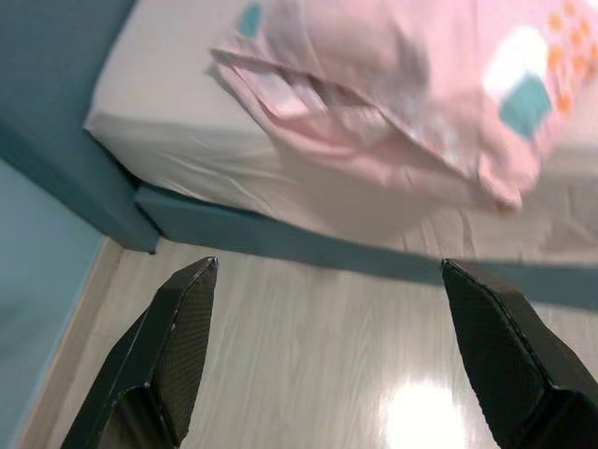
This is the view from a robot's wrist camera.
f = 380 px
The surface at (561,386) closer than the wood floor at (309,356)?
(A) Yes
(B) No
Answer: A
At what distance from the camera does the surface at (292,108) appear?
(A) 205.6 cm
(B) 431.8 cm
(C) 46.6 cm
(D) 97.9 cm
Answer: C
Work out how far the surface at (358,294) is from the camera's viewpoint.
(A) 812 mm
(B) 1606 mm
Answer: A
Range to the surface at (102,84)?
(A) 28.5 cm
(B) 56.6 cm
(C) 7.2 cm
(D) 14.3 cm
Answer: B
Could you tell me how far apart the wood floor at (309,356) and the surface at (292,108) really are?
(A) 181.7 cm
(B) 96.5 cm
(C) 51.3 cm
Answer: C
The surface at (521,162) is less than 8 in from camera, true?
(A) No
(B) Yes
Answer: A
